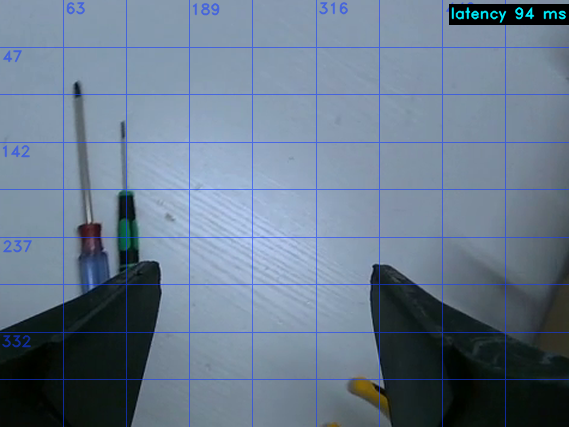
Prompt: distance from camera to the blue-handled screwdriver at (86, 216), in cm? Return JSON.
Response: {"answer_cm": 30.5}

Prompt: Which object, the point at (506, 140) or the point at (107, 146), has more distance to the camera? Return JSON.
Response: {"answer": "point at (506, 140)"}

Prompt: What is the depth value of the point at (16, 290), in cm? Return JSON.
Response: {"answer_cm": 28.8}

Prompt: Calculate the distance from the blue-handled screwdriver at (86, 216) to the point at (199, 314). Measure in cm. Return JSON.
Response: {"answer_cm": 9.9}

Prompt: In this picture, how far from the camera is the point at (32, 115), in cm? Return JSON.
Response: {"answer_cm": 30.7}

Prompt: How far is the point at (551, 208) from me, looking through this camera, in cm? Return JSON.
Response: {"answer_cm": 43.2}

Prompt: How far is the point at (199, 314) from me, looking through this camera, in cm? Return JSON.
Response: {"answer_cm": 32.1}

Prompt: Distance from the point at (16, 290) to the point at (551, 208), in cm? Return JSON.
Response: {"answer_cm": 44.0}

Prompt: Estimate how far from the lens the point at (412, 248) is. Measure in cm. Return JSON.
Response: {"answer_cm": 38.0}

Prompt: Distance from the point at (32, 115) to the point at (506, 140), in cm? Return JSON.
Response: {"answer_cm": 38.6}

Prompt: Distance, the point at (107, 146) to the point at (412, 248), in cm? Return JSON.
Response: {"answer_cm": 24.4}

